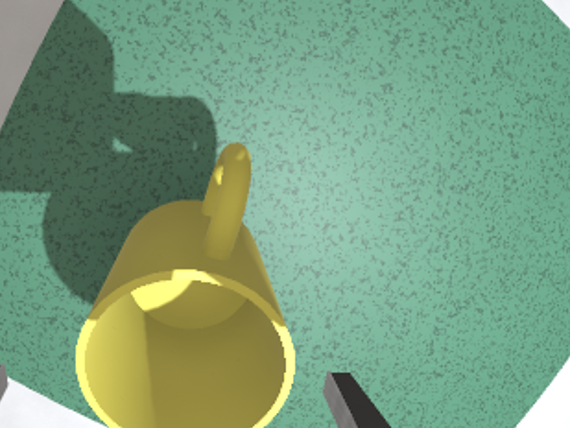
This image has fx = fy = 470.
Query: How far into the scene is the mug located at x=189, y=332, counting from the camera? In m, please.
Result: 0.243 m
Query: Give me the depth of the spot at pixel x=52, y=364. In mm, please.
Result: 244 mm
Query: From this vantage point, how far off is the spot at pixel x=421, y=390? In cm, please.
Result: 29.1 cm
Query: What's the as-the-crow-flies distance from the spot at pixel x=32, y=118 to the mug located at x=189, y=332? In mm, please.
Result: 140 mm
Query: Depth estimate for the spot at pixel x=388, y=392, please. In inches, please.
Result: 11.3 in
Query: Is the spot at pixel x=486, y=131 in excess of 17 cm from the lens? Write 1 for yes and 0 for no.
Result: 1
